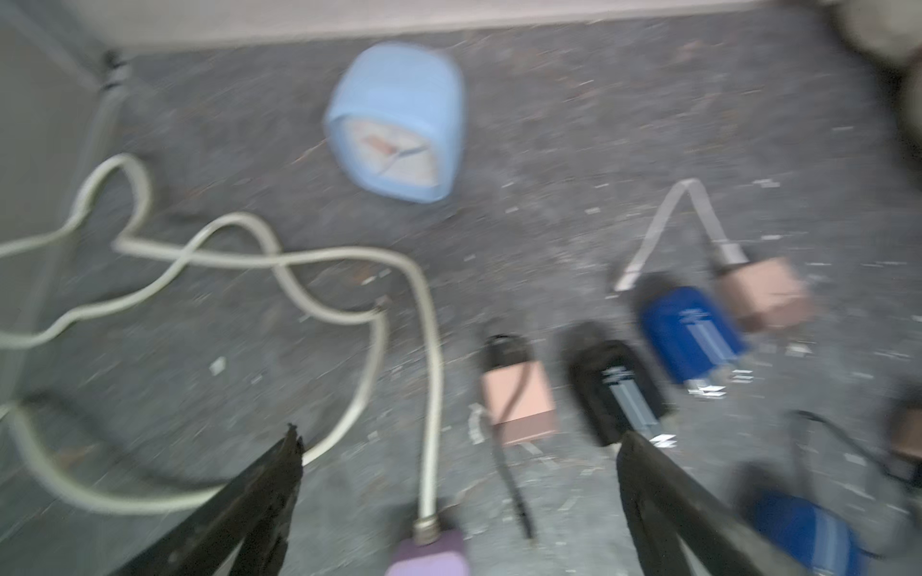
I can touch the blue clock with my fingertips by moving 0.039 m left, 0.078 m up and 0.168 m forward.
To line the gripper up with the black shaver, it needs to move 0.102 m right.
